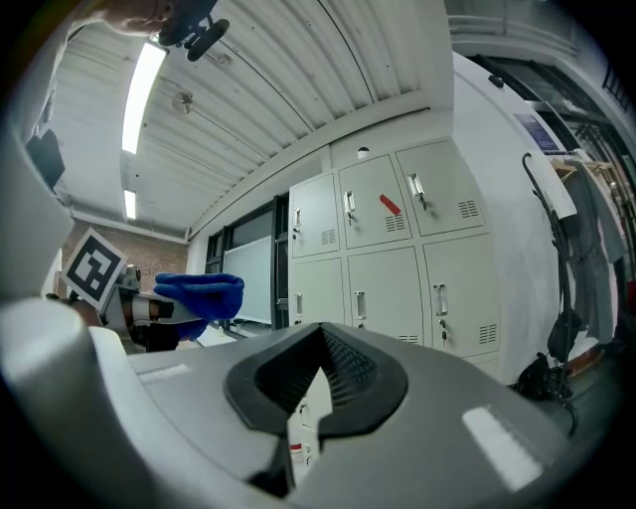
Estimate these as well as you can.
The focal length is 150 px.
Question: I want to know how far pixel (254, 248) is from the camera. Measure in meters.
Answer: 2.300 m

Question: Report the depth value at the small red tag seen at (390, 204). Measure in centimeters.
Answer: 55.6 cm

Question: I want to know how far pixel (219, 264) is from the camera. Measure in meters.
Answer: 2.795 m

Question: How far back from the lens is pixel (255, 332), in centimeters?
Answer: 213.5 cm

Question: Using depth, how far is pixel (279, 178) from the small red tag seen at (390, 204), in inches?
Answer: 63.5 in

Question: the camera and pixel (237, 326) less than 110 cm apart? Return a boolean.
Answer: false

